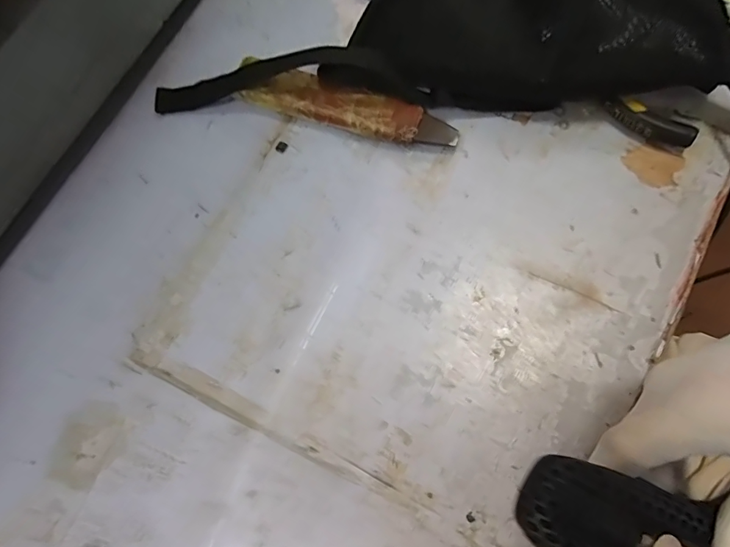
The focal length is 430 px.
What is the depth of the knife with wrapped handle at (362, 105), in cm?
34.3
